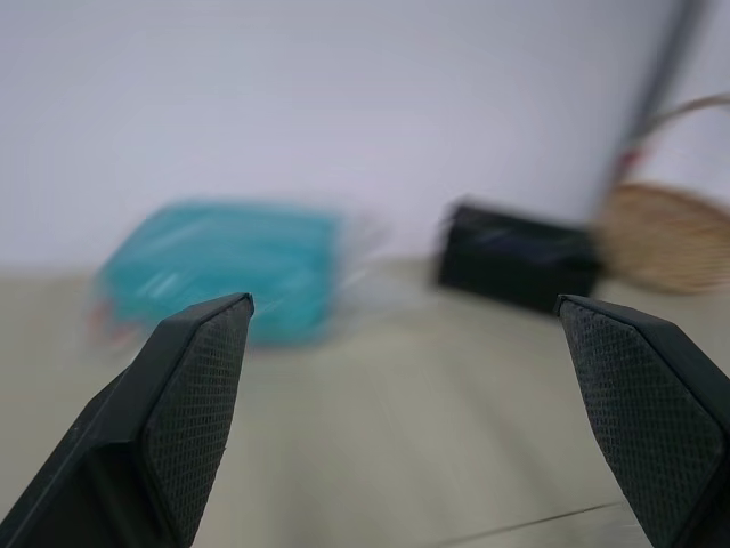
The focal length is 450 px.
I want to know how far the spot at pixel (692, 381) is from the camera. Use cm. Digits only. 6.4
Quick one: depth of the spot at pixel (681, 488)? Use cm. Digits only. 6.3
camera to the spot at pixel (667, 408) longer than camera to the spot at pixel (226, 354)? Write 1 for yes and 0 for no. 0
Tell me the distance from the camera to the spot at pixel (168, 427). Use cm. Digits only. 6.2
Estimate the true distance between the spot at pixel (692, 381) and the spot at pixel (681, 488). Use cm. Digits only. 1.5
